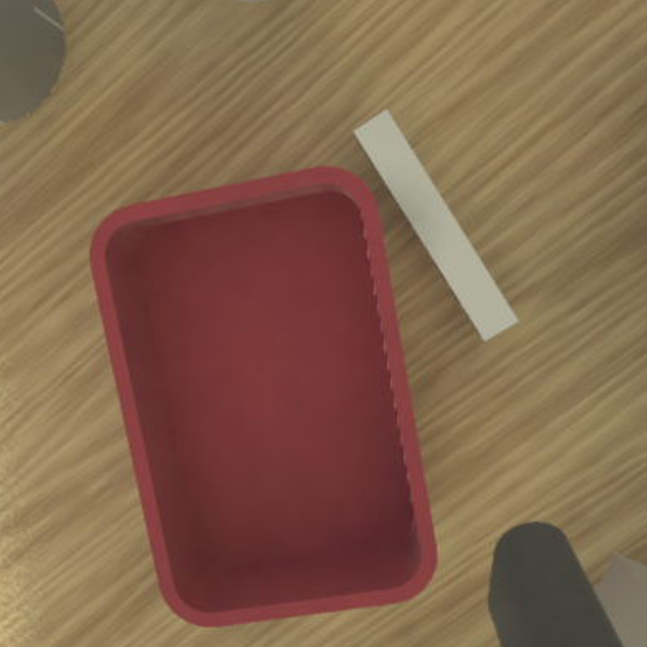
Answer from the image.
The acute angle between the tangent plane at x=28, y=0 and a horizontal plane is 90°.
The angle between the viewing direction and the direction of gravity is 6°.
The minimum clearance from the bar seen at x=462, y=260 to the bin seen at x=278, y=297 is 6 millimeters.
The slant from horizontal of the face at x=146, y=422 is 89°.
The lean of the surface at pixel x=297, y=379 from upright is 90°.
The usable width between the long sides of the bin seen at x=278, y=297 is 77 millimeters.
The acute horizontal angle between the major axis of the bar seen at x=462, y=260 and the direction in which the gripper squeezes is 57°.
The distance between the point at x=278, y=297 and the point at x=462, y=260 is 61 millimeters.
